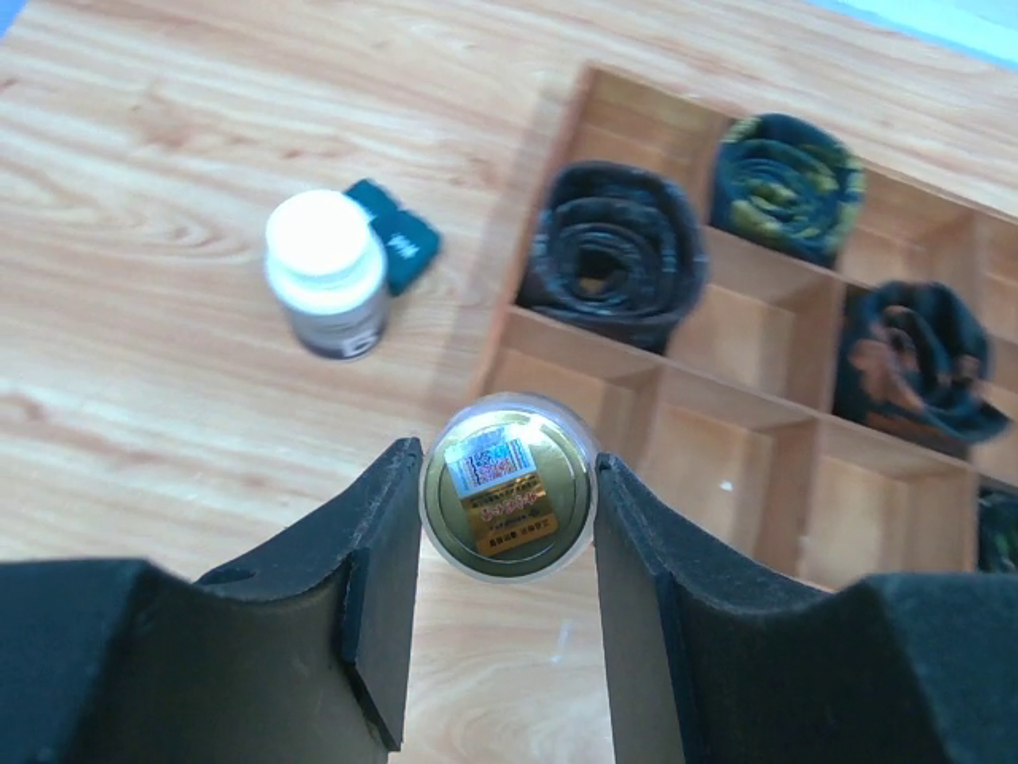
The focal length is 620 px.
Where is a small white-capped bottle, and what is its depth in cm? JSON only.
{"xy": [323, 250], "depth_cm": 24.9}
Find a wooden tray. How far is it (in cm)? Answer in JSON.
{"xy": [734, 436], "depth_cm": 34.3}
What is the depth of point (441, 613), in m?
0.294
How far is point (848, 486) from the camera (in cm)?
34.6
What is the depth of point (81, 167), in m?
0.337
